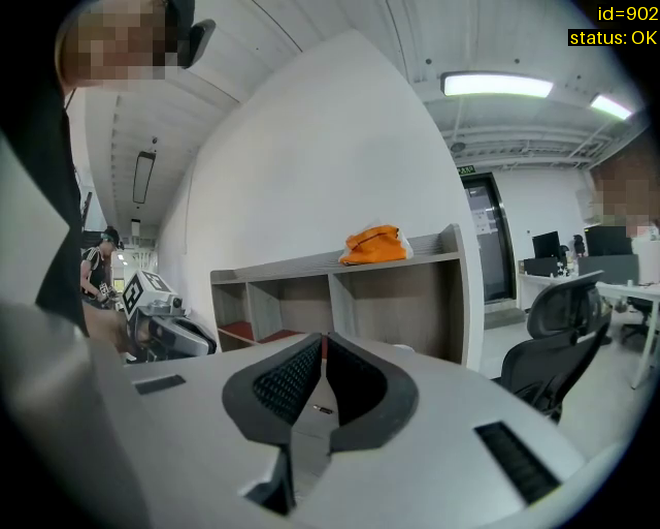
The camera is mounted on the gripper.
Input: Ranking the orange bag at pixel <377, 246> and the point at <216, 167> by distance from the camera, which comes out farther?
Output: The point at <216, 167>
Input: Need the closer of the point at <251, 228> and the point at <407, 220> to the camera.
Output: The point at <407, 220>
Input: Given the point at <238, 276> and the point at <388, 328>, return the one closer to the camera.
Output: The point at <388, 328>
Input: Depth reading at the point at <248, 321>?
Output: Approx. 26.4 in
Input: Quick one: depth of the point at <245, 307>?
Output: Approx. 26.8 in
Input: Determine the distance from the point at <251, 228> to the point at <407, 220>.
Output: Approx. 25.1 in
